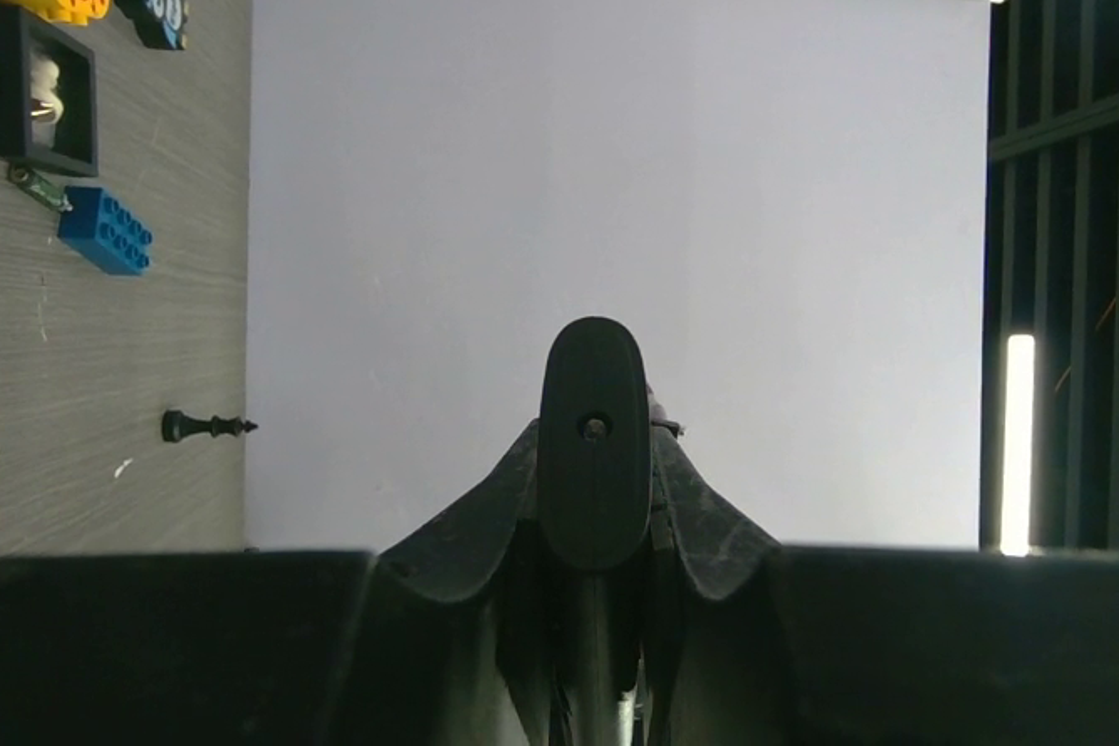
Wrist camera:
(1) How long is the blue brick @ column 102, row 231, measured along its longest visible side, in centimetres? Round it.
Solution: That's around 6 cm.
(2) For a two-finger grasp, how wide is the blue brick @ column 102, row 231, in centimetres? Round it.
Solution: Maybe 4 cm.
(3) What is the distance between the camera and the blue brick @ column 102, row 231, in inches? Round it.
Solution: It's about 16 in away.
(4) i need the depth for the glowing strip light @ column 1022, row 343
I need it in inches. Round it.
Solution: It's about 97 in away.
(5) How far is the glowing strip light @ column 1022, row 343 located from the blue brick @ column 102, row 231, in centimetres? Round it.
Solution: Roughly 267 cm.
